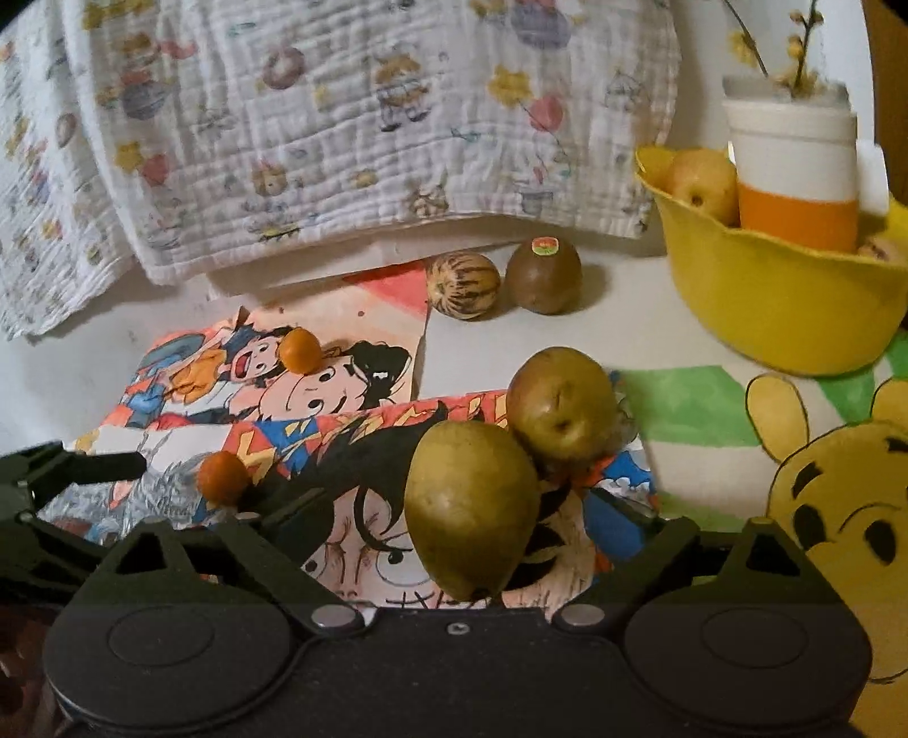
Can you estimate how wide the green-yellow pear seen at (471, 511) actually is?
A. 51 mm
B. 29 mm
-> A
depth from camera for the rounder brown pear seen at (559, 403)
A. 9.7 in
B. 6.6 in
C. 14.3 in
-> B
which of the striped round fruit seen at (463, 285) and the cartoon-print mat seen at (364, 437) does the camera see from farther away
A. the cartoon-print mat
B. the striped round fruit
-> B
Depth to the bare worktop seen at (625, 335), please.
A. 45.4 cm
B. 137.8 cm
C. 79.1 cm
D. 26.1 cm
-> D
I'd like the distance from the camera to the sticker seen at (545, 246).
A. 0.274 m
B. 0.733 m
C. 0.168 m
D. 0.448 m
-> A
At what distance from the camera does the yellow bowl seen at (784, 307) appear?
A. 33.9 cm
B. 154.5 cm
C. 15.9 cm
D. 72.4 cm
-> C
